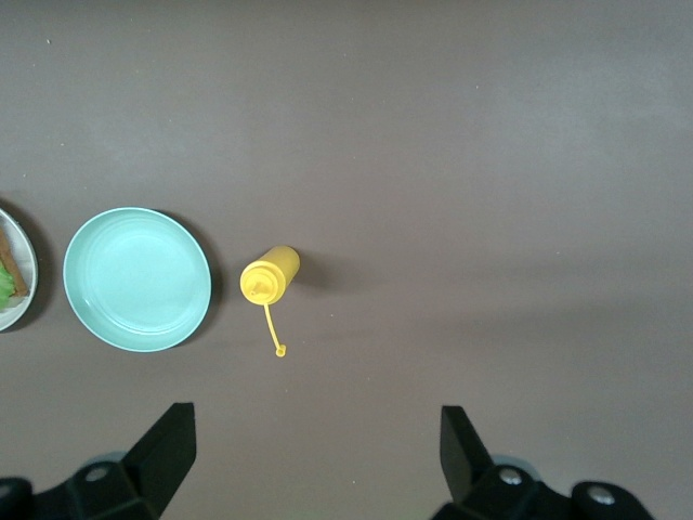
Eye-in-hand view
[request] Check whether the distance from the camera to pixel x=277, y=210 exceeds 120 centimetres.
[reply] no
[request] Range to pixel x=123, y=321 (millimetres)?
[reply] 585
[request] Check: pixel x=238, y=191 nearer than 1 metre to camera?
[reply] yes
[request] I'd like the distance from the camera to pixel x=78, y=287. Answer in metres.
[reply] 0.567
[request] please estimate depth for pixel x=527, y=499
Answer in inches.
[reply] 3.8
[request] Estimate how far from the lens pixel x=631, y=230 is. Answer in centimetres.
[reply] 55.4
